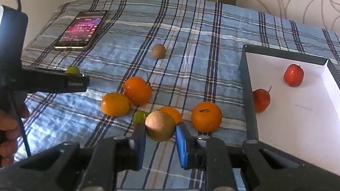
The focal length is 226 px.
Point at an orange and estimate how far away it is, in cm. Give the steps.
Position in the image: (137, 90)
Edge pixels: (127, 79), (148, 102)
Apparent span = √((148 - 127)² + (102 - 79)²) = 31 px
True span ≈ 4.0 cm
Distance from the camera = focal length · true span / apparent span = 226 · 4.0 / 31 = 29.2 cm
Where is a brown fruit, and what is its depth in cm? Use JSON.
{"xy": [159, 126], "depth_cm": 13.2}
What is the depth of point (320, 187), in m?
0.048
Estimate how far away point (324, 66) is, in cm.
32.3
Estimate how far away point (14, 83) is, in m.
0.168
